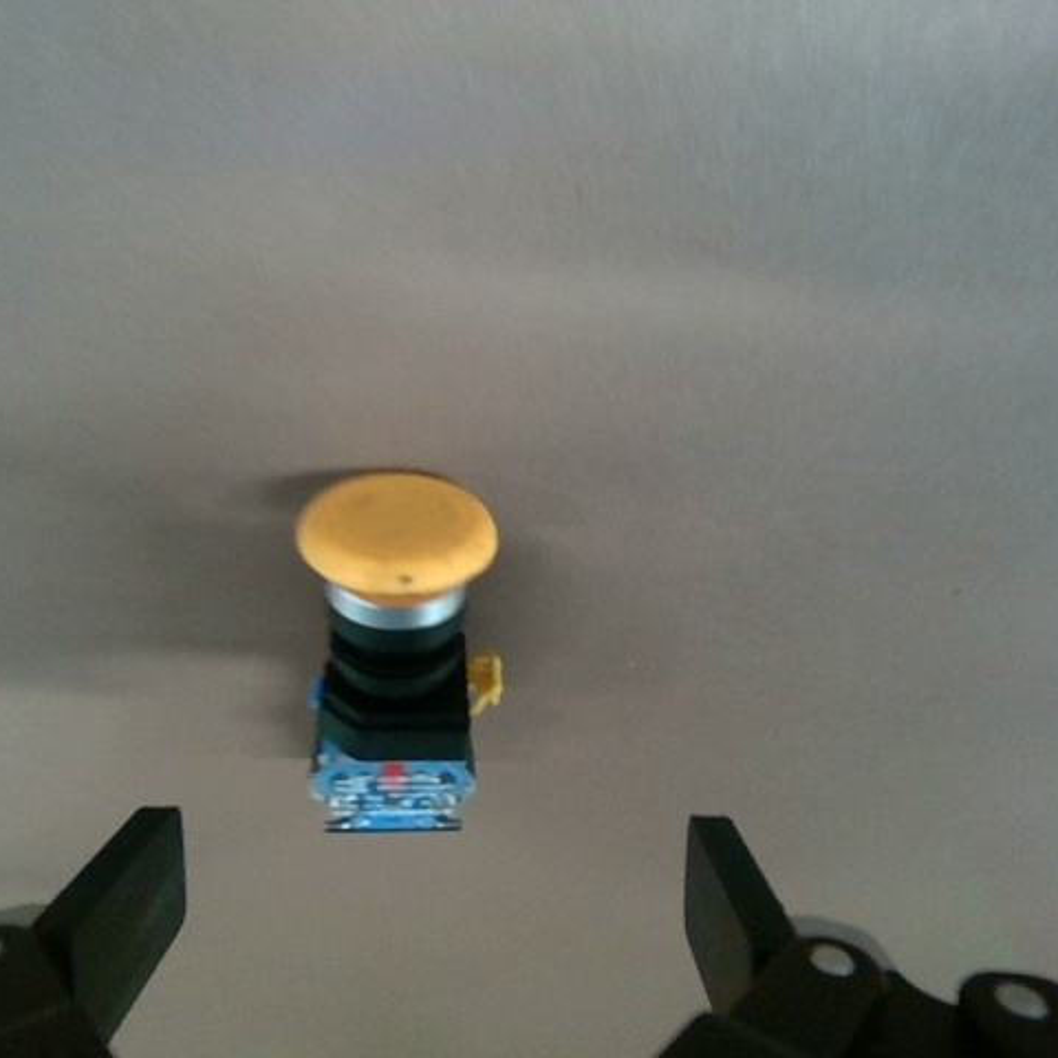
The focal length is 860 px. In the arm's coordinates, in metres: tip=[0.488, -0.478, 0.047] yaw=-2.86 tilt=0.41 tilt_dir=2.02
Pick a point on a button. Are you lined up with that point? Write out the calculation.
Button: pixel (397, 664)
Going straight down, the gripper lands at: (432, 761)
Error right in the image ≈ -0.005 m
Error up in the image ≈ 0.026 m
Image right, in the arm's axes = (cos(yaw), sin(yaw)) = (cos(-2.86), sin(-2.86)) = (-0.961, -0.278)
Image up, in the arm's axes = (-sin(yaw), cos(yaw)) = (0.278, -0.961)
Move = error right * image right + error up * image up = -0.005 * (-0.961, -0.278) + 0.026 * (0.278, -0.961) = (0.012, -0.024) m
New position = tip + move = (0.488, -0.478) + (0.012, -0.024) = (0.500, -0.502) m
Length of the move = sqrt(0.012^2 + (-0.024)^2) = 0.027 m
Lined up (within 0.02 m)? 0.027 >= 0.02, so no
